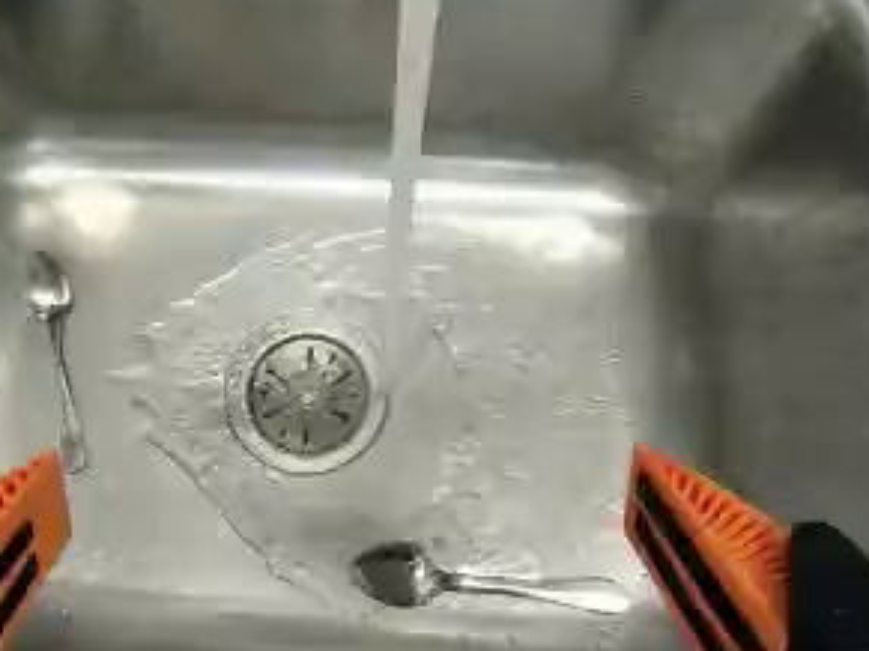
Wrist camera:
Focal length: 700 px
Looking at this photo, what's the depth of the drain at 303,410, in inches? 18.5
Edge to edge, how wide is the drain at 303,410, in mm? 95
